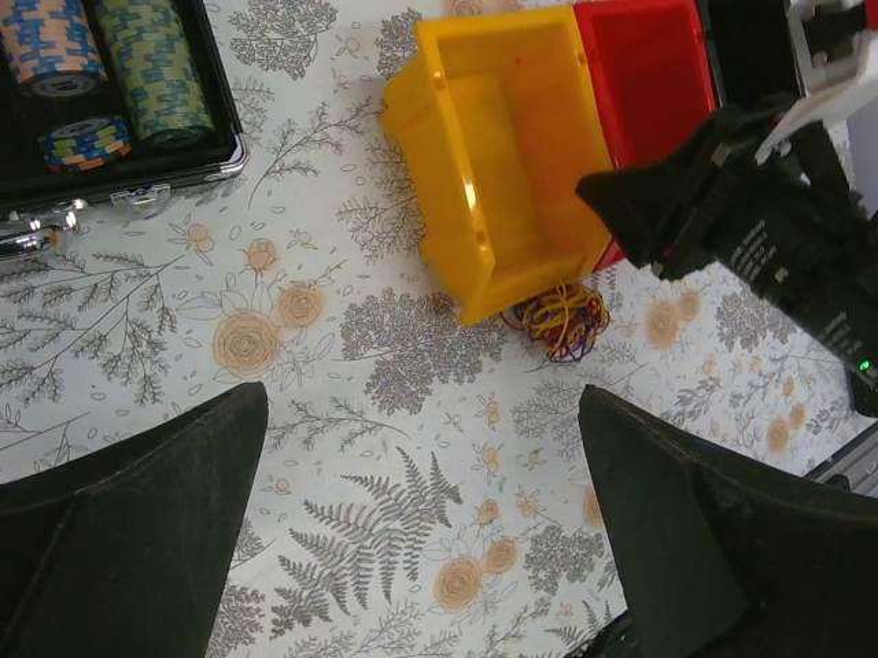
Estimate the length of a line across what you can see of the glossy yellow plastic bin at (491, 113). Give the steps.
Physical size: about 12.7 cm
Opposite edges: (414, 181), (601, 132)
Size in pixels = sqrt((601 - 414)^2 + (181 - 132)^2) = 193 px
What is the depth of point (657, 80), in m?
0.43
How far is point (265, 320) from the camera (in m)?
0.34
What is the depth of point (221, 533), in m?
0.12
